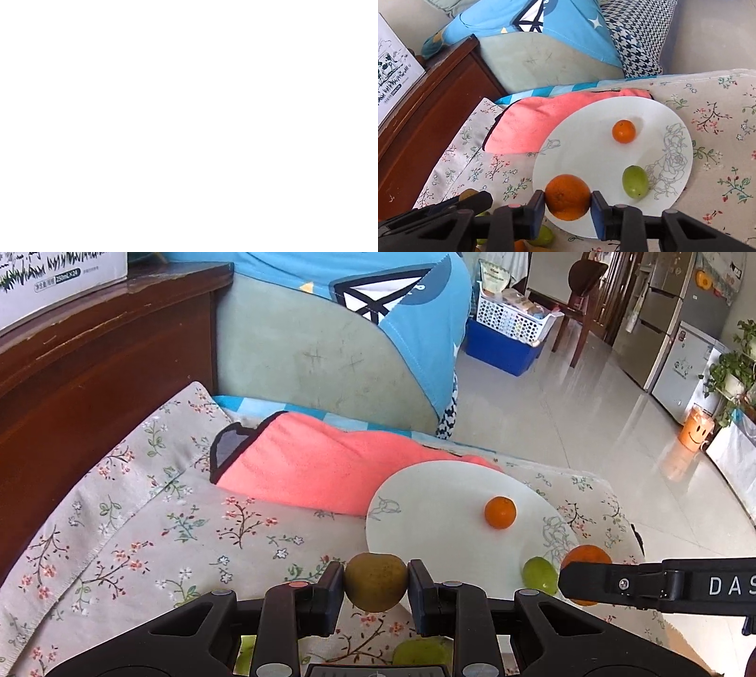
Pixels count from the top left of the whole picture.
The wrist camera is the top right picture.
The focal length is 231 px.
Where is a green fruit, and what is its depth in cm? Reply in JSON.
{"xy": [635, 181], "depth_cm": 22.5}
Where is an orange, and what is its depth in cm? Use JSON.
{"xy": [568, 197], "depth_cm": 13.3}
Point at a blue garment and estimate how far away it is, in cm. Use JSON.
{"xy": [539, 11], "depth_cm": 35.8}
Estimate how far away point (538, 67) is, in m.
0.481
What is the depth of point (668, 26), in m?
0.750
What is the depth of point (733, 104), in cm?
25.1
